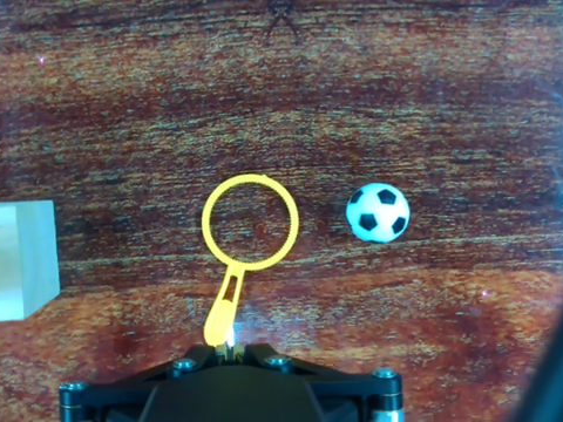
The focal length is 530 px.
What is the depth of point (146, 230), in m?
0.319
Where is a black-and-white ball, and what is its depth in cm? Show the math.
Pixel: (377, 206)
Opposite edges: (346, 212), (409, 212)
Size in pixels = 409 - 346 = 63 px
Real size: about 3.4 cm
Depth = focal length * real size / size in pixels = 530 * 3.4 / 63 = 28.6 cm
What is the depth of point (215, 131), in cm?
31.5
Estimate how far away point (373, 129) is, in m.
0.316
